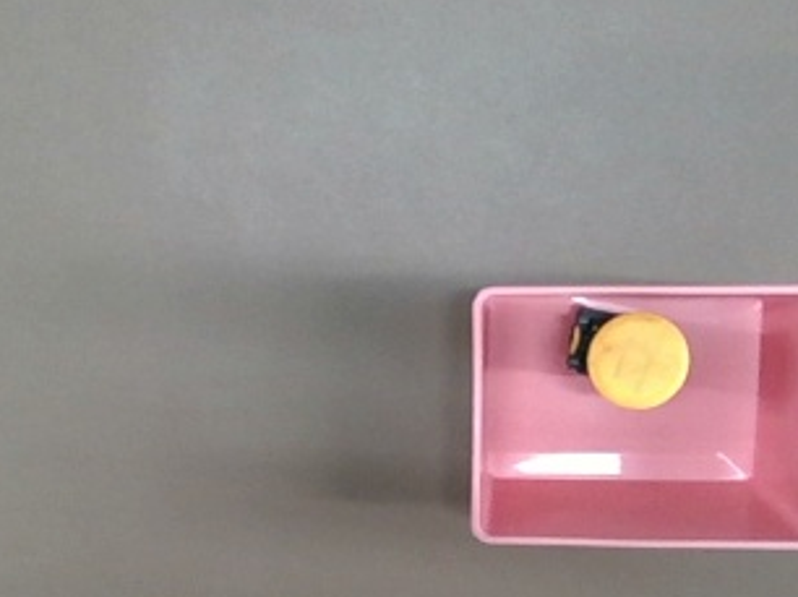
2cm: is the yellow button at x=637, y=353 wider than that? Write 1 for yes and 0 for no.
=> 1
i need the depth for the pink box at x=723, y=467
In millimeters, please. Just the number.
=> 481
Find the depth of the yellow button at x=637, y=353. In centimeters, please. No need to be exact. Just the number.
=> 40
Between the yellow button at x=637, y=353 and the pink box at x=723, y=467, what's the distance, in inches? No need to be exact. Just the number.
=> 5
